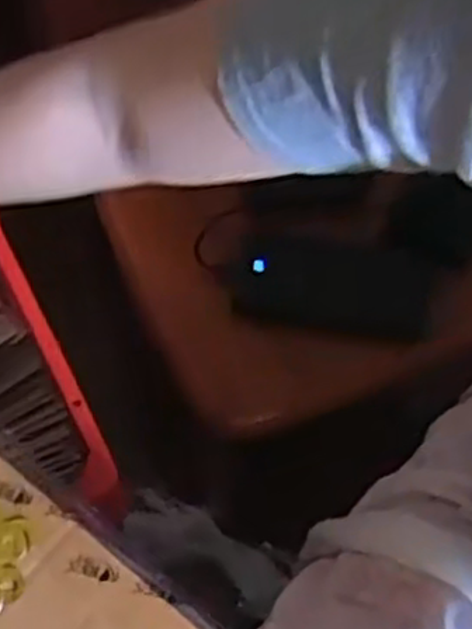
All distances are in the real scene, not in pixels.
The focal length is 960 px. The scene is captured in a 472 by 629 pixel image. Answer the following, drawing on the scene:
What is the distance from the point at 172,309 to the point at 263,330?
8.0 cm

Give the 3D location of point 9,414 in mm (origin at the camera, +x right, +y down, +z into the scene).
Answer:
(-174, 76, 722)

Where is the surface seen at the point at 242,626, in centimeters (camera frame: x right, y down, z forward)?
(0.8, 37.5, 112.2)

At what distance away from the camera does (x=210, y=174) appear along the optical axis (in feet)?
1.470

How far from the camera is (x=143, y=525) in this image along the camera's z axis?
119.1 centimetres

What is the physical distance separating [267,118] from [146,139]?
0.310 ft

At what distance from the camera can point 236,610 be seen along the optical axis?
1.133 meters

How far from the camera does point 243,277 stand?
82.4 cm

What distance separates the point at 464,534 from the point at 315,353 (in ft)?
0.896

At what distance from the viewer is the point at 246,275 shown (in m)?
0.825

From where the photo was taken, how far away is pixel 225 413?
31.42 inches

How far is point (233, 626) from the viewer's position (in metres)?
1.122

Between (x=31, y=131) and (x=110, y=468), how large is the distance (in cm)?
27.5

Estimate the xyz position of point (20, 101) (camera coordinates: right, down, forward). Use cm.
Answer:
(-10.7, -10.5, 48.6)

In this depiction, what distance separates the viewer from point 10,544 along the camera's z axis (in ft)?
1.320

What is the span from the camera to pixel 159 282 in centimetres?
80.4

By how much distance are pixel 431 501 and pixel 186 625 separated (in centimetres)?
25.6

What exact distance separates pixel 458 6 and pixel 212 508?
76.3 centimetres
